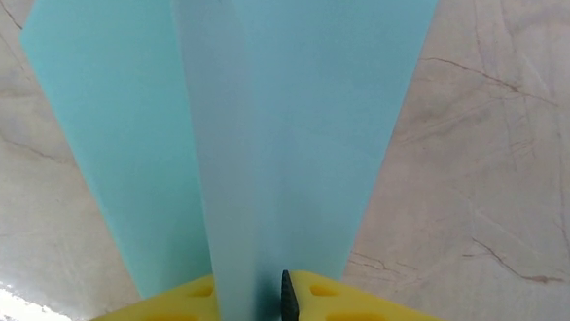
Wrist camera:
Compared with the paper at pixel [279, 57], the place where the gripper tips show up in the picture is lower.
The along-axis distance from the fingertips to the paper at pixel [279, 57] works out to 0.030 m.
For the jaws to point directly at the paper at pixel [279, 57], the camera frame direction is up.
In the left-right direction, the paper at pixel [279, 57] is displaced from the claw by 0.005 m to the right.
